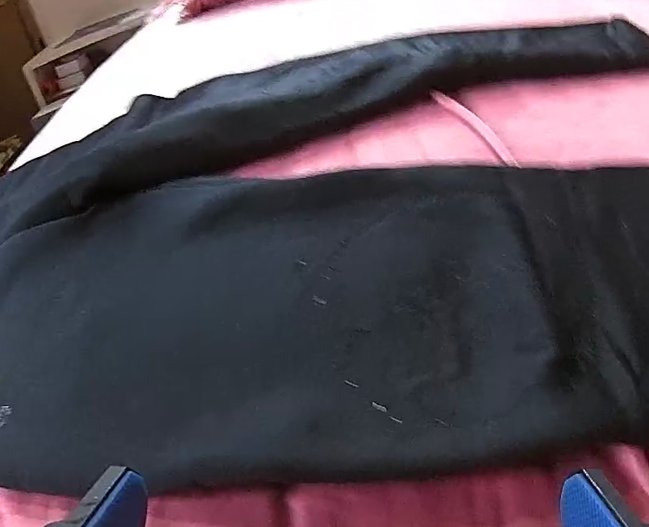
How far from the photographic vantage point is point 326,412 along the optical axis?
0.206 meters

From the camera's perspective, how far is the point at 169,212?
12.78 inches

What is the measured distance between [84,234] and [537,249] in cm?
29.7

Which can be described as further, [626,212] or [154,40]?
[154,40]

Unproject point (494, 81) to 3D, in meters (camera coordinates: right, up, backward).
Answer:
(0.147, 0.165, -0.405)

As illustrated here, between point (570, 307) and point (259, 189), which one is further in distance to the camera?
point (259, 189)

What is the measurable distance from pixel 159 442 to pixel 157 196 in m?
0.190

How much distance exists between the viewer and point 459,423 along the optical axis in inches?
7.33

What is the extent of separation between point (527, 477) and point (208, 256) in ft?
0.680

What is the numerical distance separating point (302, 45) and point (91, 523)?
0.616 metres

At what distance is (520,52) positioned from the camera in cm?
41.4

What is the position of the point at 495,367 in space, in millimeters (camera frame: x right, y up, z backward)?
(72, -43, -200)

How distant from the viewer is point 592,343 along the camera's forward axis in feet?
0.641

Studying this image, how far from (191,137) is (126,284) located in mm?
131

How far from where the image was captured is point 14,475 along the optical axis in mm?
209

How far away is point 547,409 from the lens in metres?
0.177

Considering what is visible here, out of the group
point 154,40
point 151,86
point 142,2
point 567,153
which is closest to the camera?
point 567,153

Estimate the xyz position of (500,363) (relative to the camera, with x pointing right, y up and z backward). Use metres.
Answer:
(0.075, -0.042, -0.199)

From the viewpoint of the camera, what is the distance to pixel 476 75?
0.400 m

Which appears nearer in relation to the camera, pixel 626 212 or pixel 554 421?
pixel 554 421

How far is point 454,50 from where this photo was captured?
1.344ft

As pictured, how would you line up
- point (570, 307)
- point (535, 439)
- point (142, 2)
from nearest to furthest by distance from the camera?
point (535, 439), point (570, 307), point (142, 2)

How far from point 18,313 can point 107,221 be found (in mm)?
91
